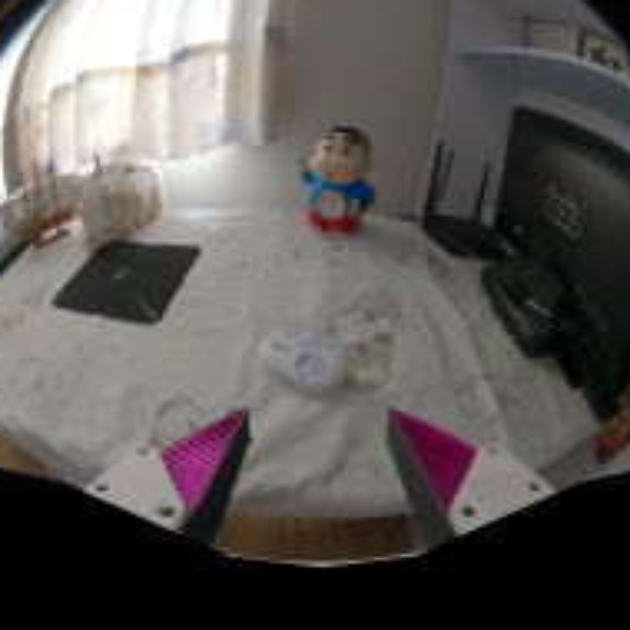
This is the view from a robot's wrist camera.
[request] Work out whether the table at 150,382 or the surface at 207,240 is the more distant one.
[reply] surface at 207,240
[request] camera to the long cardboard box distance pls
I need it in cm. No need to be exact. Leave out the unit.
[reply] Not in the image.
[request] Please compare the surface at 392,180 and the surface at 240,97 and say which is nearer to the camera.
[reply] surface at 240,97
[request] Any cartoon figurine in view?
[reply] Yes.
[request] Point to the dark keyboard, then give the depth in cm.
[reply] No dark keyboard in view.
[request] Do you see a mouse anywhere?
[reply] Yes.
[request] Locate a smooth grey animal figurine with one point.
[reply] Not in the image.
